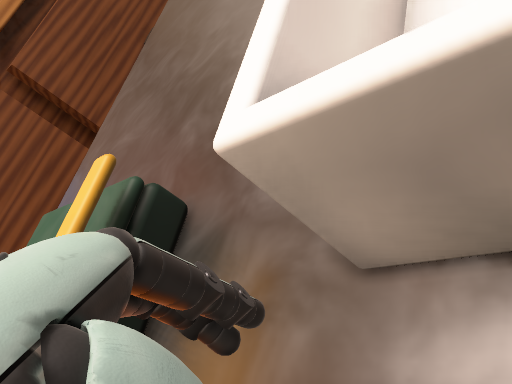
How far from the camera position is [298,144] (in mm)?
156

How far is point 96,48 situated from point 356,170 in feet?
6.104

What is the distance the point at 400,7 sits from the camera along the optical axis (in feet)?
0.946

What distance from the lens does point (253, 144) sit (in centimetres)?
16.1

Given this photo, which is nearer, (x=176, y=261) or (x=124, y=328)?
(x=124, y=328)

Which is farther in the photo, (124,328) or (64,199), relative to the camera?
(64,199)

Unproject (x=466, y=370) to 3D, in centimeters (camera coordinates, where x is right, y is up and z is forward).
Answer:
(7.4, -6.2, 16.9)

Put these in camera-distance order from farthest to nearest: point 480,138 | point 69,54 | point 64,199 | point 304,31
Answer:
point 69,54, point 64,199, point 304,31, point 480,138

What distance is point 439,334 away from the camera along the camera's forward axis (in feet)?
0.600

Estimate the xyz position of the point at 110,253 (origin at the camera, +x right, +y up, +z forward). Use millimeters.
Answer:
(-31, -13, 102)

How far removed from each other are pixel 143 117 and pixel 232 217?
0.292 metres

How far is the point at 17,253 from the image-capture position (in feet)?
0.297

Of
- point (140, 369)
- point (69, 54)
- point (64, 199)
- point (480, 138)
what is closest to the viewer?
point (140, 369)

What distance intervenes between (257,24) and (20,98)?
169.3 cm

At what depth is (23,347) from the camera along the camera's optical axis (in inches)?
2.62

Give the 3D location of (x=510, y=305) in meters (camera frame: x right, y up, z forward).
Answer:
(0.090, -0.040, 0.171)

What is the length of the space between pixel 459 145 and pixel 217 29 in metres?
0.467

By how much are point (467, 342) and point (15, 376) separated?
15.8cm

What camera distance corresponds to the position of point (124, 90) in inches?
27.47

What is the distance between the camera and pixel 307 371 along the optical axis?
0.215m

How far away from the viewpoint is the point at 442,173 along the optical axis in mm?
151

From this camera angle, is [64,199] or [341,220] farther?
[64,199]

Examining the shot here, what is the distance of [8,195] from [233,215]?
1376mm
